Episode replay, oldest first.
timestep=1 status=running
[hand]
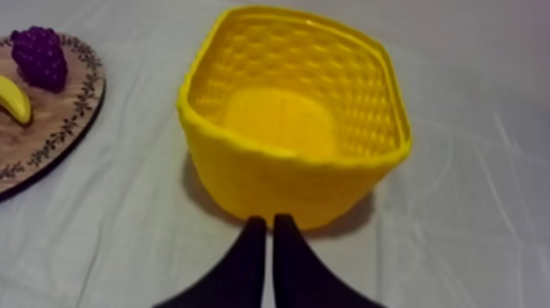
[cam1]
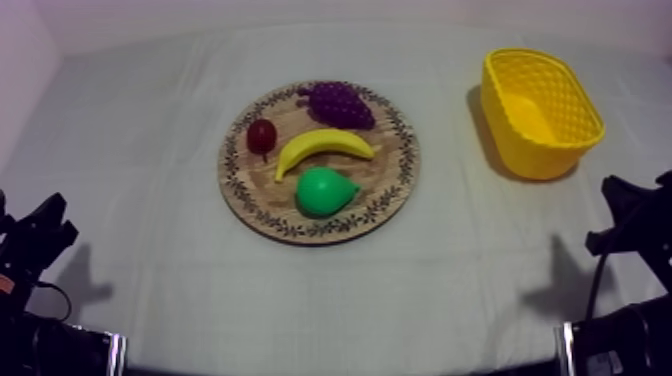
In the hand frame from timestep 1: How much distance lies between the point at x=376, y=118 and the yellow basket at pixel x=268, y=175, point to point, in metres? 0.152 metres
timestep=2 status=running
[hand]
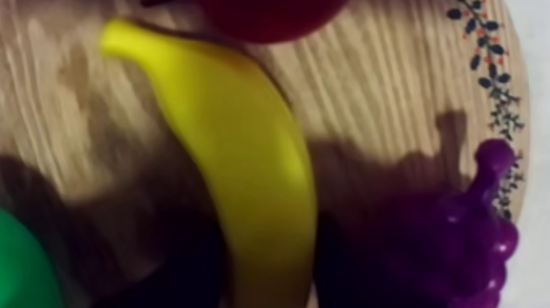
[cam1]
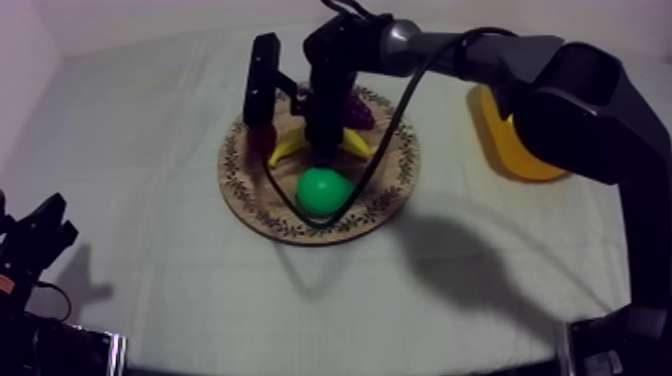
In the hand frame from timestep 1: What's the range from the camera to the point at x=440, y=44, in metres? 0.610 metres
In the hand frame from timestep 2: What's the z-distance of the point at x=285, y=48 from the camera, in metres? 0.125 metres
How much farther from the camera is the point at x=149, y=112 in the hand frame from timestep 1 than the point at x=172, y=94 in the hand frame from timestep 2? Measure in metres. 0.279 metres
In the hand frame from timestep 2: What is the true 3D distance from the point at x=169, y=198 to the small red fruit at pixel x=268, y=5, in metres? 0.075 metres
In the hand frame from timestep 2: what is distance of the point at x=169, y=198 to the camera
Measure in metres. 0.129 metres
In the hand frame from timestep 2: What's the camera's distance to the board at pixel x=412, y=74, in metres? 0.135 metres
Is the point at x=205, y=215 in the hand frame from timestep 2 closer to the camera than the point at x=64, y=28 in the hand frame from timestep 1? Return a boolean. true
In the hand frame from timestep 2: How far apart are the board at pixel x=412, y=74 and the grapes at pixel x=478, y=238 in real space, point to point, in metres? 0.067 metres
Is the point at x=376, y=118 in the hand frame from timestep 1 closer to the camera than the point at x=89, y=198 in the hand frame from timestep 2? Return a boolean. false
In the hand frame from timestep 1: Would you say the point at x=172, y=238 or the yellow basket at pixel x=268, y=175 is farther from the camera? the point at x=172, y=238
